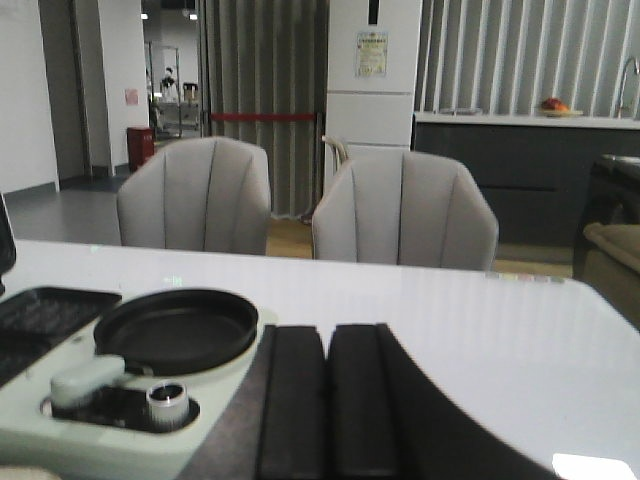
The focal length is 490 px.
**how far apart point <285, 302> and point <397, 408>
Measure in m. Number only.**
0.681

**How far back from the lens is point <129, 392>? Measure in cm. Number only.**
43.0

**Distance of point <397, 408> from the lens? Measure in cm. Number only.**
8.4

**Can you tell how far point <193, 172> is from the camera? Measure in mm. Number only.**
1540

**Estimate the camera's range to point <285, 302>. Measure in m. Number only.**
0.757

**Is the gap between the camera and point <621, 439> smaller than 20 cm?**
no

